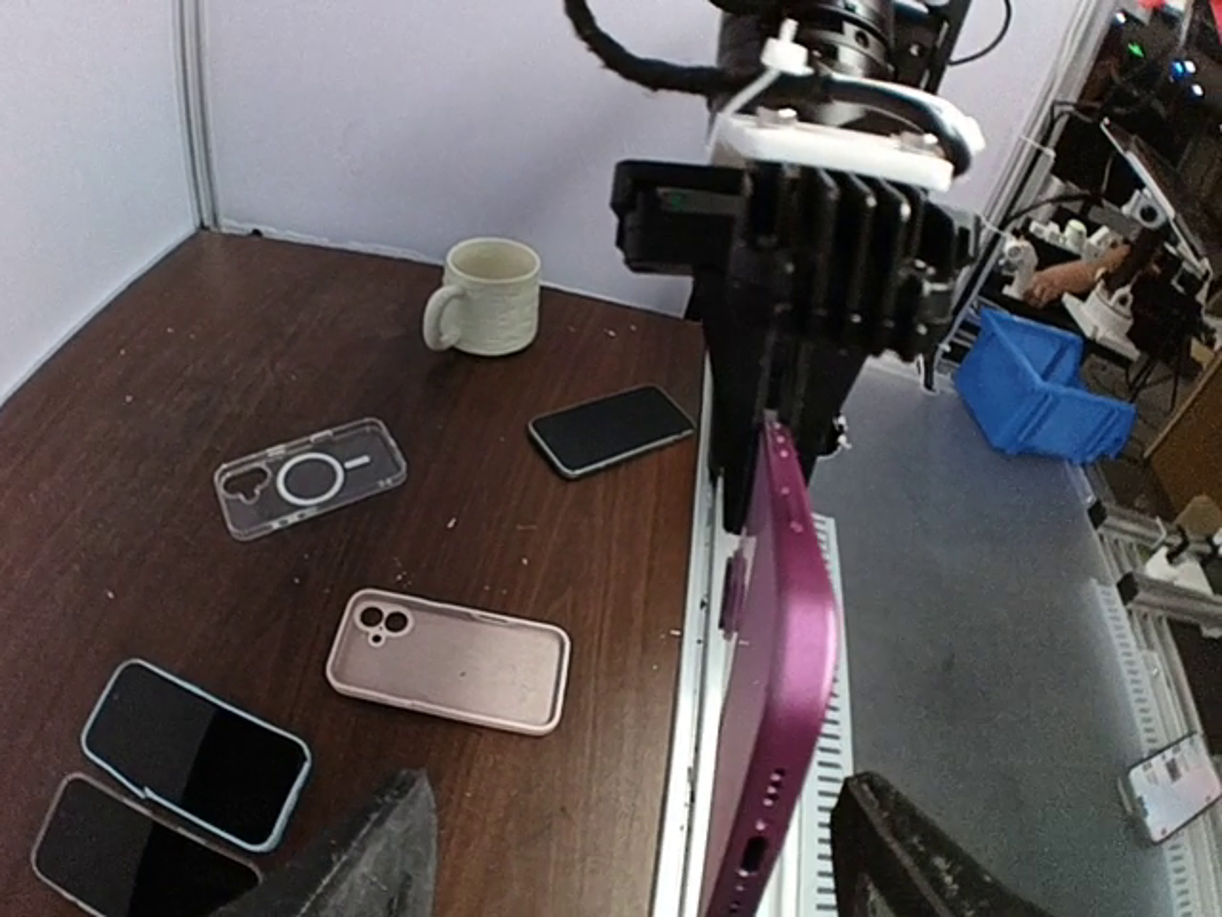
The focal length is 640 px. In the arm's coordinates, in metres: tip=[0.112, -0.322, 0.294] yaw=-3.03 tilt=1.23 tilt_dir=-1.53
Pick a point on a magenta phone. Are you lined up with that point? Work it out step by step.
Magenta phone: pixel (774, 650)
Spot straight below the gripper: below the picture
Offset right in the picture ~ 0.009 m
Offset up in the picture ~ 0.009 m
Picture right, in the arm's axes = (cos(yaw), sin(yaw)) = (cos(-3.03), sin(-3.03)) = (-0.994, -0.111)
Picture up, in the arm's axes = (-sin(yaw), cos(yaw)) = (0.111, -0.994)
Move = offset right * picture right + offset up * picture up = 0.009 * (-0.994, -0.111) + 0.009 * (0.111, -0.994) = (-0.008, -0.010) m
New position = tip + move = (0.112, -0.322) + (-0.008, -0.010) = (0.104, -0.332) m
Distance to move = sqrt((-0.008)**2 + (-0.010)**2) = 0.013 m
Lined up (within 0.02 m)? 0.013 < 0.02, so yes
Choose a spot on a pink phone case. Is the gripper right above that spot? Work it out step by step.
Pink phone case: pixel (449, 661)
Spot straight below the gripper: below the picture
Offset right in the picture ~ -0.071 m
Offset up in the picture ~ 0.167 m
Picture right, in the arm's axes = (cos(yaw), sin(yaw)) = (cos(-3.03), sin(-3.03)) = (-0.994, -0.111)
Picture up, in the arm's axes = (-sin(yaw), cos(yaw)) = (0.111, -0.994)
Move = offset right * picture right + offset up * picture up = -0.071 * (-0.994, -0.111) + 0.167 * (0.111, -0.994) = (0.089, -0.158) m
New position = tip + move = (0.112, -0.322) + (0.089, -0.158) = (0.201, -0.480) m
Distance to move = sqrt(0.089**2 + (-0.158)**2) = 0.181 m
Lined up (within 0.02 m)? 0.181 >= 0.02, so no
